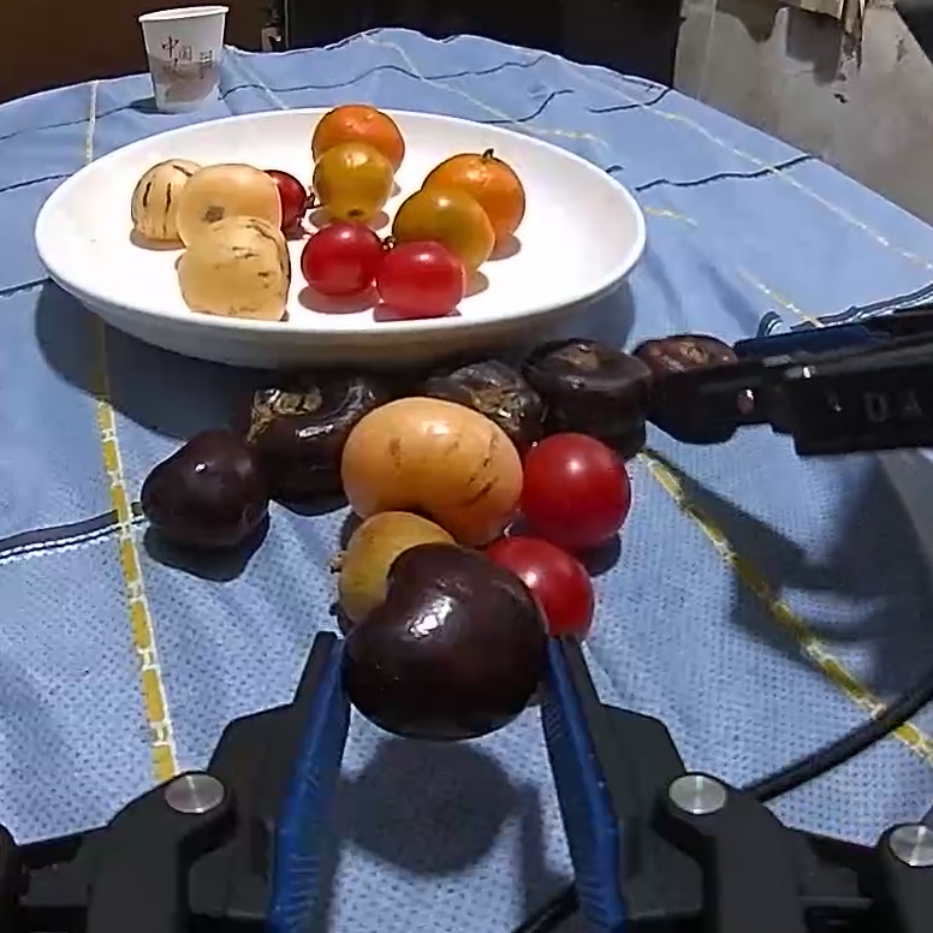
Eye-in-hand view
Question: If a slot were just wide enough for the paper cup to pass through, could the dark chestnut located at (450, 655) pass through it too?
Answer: yes

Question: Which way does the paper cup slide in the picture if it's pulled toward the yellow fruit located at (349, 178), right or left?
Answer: right

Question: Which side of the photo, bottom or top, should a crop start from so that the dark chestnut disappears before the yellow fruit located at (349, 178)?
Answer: bottom

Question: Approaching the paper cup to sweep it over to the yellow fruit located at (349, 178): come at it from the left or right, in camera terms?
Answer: left

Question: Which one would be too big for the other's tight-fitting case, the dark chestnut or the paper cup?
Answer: the paper cup

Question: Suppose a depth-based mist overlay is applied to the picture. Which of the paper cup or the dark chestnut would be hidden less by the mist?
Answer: the dark chestnut

